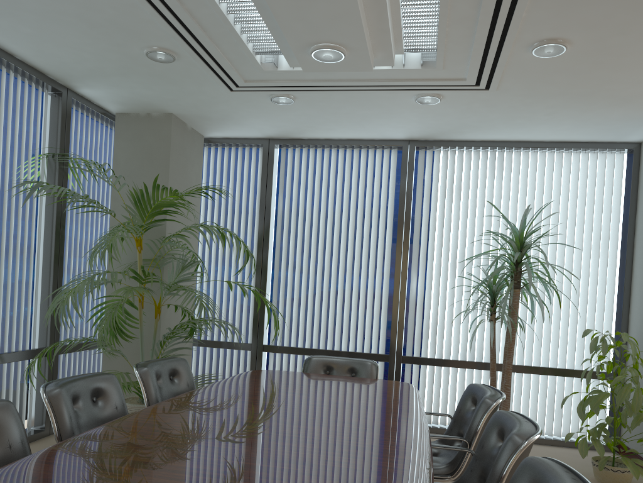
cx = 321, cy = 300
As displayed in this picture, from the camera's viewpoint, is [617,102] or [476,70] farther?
[617,102]

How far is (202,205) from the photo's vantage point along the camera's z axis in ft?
20.8

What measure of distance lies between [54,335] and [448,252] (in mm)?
3881

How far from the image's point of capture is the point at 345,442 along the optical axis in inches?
97.1

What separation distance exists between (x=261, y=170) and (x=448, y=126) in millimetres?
2103

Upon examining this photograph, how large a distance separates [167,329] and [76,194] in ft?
5.89

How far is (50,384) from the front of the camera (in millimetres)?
2849

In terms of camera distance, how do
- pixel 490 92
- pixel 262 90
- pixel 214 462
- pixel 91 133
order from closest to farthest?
pixel 214 462, pixel 490 92, pixel 262 90, pixel 91 133

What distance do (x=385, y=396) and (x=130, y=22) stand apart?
2.90 meters

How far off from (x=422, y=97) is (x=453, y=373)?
2828 mm

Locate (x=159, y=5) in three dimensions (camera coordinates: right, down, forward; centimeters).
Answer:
(-95, -173, 324)

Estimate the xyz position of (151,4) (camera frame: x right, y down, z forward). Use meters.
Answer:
(-1.00, -1.74, 3.26)

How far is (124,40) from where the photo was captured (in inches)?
149

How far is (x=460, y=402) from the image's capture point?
3.75 m

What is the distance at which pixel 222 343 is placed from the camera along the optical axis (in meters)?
6.20

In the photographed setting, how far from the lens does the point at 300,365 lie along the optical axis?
241 inches

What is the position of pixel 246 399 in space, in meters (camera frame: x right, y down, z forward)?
(-0.44, 0.58, 3.28)

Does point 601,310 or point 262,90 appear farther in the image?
point 601,310

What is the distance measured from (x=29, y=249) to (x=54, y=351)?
1005 mm

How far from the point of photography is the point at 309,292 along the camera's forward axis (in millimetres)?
6119

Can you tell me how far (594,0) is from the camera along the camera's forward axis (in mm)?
2944

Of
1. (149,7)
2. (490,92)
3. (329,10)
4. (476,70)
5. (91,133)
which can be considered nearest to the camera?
(329,10)

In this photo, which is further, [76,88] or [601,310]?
[601,310]
